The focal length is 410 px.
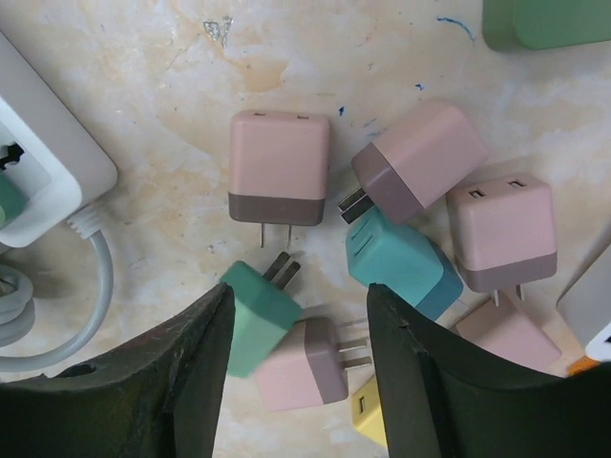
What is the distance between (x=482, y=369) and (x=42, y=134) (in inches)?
6.88

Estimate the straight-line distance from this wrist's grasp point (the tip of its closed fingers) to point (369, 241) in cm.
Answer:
4.1

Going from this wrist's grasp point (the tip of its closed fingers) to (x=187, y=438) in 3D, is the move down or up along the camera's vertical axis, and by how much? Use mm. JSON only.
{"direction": "down", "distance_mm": 24}

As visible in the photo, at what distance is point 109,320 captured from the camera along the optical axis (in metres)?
0.232

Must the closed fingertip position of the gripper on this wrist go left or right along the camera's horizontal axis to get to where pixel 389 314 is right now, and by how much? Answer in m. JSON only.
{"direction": "right", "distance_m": 0.023}

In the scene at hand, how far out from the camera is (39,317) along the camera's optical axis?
0.762 feet

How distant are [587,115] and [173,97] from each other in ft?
0.613

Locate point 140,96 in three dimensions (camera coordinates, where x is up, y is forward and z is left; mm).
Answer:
(59, 184, 73)

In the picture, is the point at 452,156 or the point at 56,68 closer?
the point at 452,156

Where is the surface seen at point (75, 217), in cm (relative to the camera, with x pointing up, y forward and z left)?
(0.5, 19.1, 10.5)

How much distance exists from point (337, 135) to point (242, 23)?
0.061 meters

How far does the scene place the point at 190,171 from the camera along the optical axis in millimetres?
197

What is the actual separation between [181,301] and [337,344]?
88mm

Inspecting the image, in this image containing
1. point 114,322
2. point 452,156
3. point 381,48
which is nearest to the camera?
point 452,156

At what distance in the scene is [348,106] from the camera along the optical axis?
18.4cm

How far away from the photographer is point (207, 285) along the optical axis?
22.2cm

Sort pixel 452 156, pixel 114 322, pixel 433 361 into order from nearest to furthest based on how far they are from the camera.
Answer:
pixel 433 361
pixel 452 156
pixel 114 322

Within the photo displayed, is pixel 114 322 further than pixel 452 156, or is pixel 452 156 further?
pixel 114 322

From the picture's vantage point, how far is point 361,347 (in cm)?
23.0

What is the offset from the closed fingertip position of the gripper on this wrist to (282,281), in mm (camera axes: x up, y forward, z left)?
(-6, 67, 11)

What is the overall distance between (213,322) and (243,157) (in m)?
0.077

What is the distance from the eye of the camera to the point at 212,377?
114mm

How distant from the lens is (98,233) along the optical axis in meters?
0.197

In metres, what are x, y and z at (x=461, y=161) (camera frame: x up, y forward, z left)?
(0.025, 0.153, -0.058)

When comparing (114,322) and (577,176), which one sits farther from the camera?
(114,322)

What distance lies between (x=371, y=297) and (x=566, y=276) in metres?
0.145

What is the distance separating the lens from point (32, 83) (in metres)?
0.173
